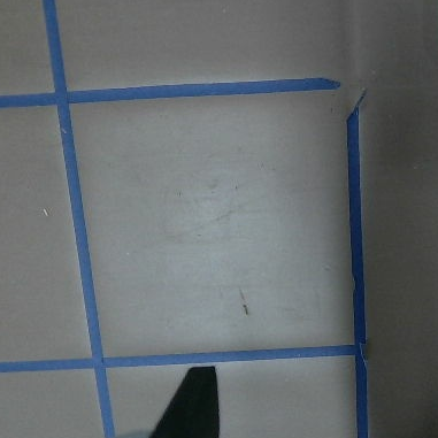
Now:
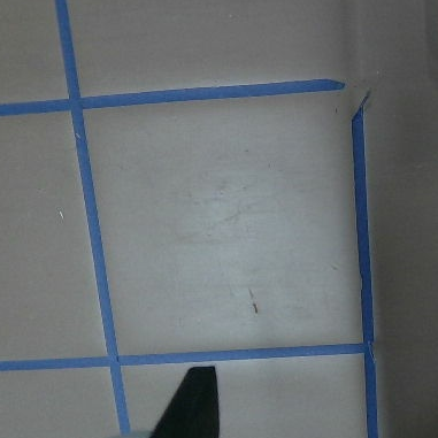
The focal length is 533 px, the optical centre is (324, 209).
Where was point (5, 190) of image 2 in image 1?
out of view
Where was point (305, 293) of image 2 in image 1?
[296, 295]
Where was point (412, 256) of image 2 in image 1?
[405, 258]
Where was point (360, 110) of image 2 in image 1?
[355, 110]
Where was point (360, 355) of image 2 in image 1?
[351, 357]
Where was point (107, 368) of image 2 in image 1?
[91, 370]
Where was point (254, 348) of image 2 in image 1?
[244, 350]
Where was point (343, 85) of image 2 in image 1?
[338, 84]
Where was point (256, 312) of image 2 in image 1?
[247, 313]
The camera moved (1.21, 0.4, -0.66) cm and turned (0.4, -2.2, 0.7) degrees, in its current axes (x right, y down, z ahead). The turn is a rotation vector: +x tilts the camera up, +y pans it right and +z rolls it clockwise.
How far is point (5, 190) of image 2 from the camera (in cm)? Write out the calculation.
Same point in image 1: out of view, so can't triangulate
Estimated depth: about 46.7 cm
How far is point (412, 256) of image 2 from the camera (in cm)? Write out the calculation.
Same point in image 1: (405, 258)
Lens distortion: small
Without the rotation = (405, 258) rotated by (-0.4, 2.2, -0.7) degrees = (427, 261)
Disparity in x = 427 - 412 = 15 px
Pixels from centre = 427 - 324 = 103 px
Depth = (focal length * move right - pixels from centre * move ahead) / disparity = (533 * 1.21 - 103 * (-0.66)) / 15 = (644.93 - (-67.98)) / 15 = 712.91 / 15 = 47.5 cm
